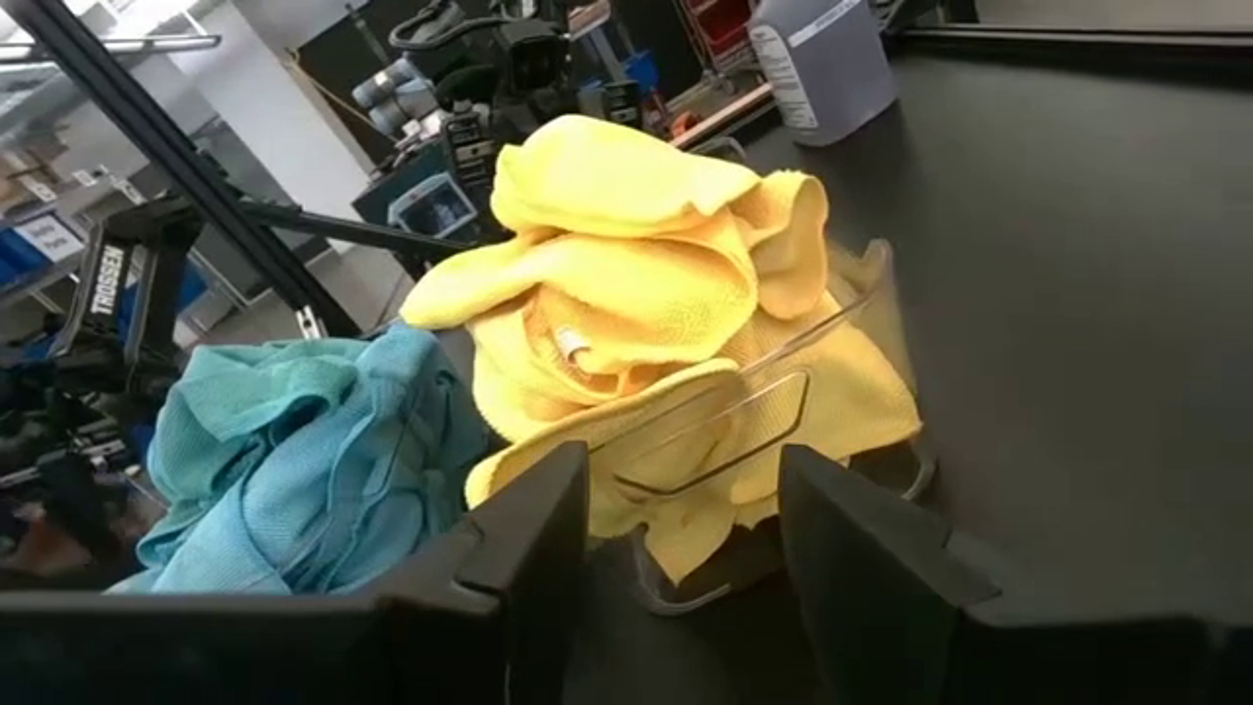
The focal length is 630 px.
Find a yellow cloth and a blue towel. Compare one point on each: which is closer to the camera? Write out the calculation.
Yellow cloth: at (654, 282), depth ≈ 24.3 cm
Blue towel: at (320, 443), depth ≈ 31.8 cm
Depths: 24.3 < 31.8
Closer to the camera: yellow cloth
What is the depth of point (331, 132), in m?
4.979
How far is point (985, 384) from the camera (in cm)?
29.0
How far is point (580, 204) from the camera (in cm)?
27.4
